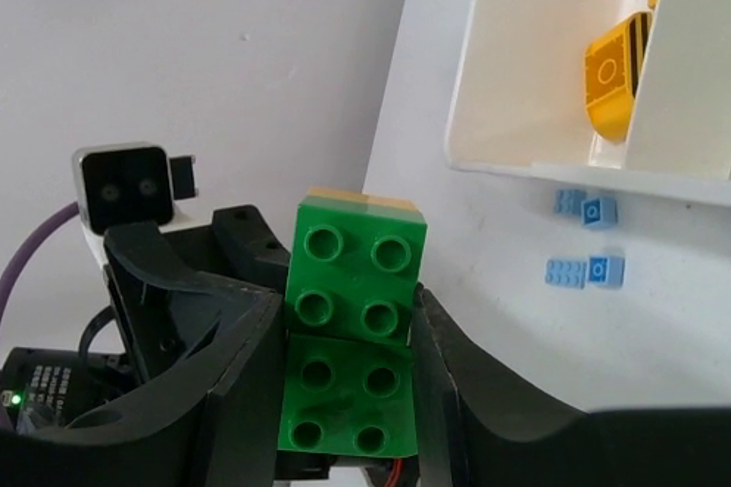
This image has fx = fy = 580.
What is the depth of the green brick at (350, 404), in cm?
14.6
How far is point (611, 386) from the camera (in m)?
0.30
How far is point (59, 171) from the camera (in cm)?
65.8
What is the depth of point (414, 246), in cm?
13.8
